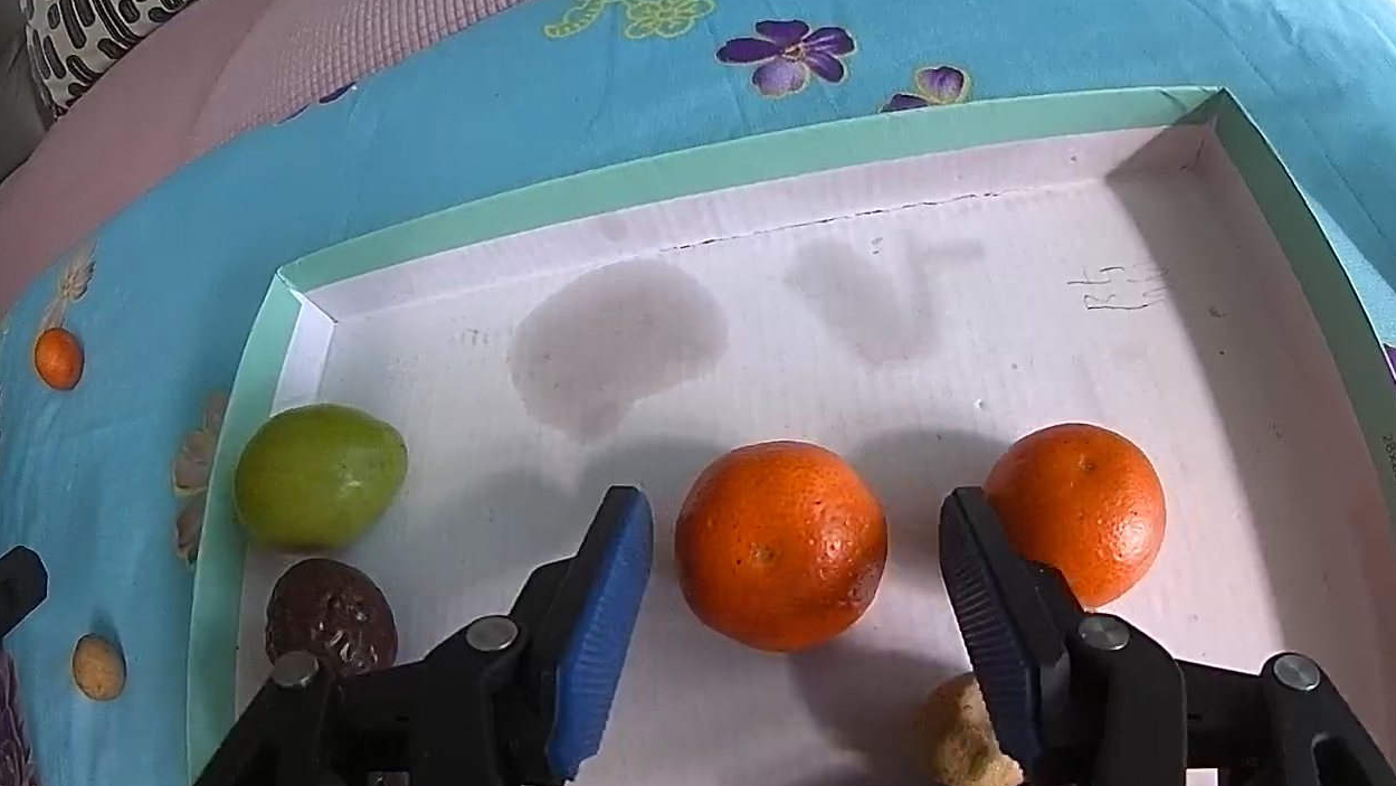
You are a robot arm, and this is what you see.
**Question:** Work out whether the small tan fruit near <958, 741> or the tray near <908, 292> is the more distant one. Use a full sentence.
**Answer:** Between the small tan fruit near <958, 741> and the tray near <908, 292>, the object deeper in the scene is the tray.

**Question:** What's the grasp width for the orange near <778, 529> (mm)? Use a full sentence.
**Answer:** To fit around the orange near <778, 529>, the fingers should spread 37 mm.

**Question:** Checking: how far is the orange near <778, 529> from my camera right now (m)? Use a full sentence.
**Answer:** From the lens, the orange near <778, 529> is about 0.110 m away.

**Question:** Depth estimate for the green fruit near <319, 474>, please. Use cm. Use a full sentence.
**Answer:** In this image, the depth of the green fruit near <319, 474> is roughly 13.5 cm.

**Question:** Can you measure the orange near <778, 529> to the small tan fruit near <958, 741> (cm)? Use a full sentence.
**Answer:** The actual distance between the orange near <778, 529> and the small tan fruit near <958, 741> is close to 4.8 cm.

